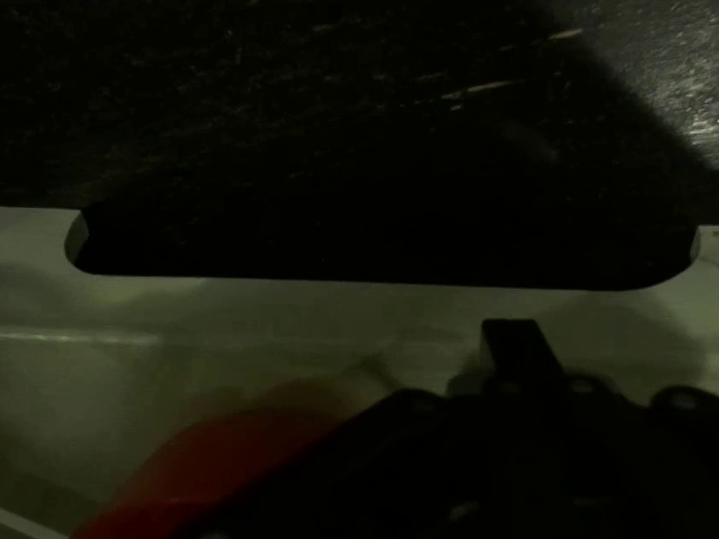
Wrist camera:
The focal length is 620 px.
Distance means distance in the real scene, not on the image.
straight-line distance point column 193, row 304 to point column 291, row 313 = 34 mm
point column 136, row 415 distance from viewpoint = 219 mm
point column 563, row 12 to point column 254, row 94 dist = 116 mm
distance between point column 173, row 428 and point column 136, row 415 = 13 mm
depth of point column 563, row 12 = 214 mm
